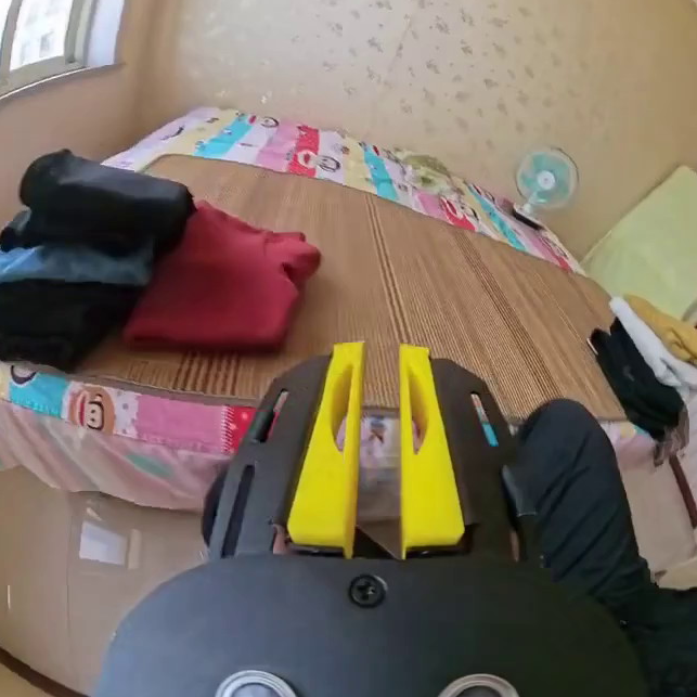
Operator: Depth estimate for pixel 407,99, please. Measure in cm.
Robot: 114.9 cm
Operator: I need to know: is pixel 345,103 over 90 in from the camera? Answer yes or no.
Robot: no
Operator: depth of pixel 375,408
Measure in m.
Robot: 0.406 m
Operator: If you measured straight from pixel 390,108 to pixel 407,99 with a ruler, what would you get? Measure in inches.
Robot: 3.6 in
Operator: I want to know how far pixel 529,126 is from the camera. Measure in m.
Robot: 1.146 m
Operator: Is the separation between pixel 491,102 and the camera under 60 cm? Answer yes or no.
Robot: no
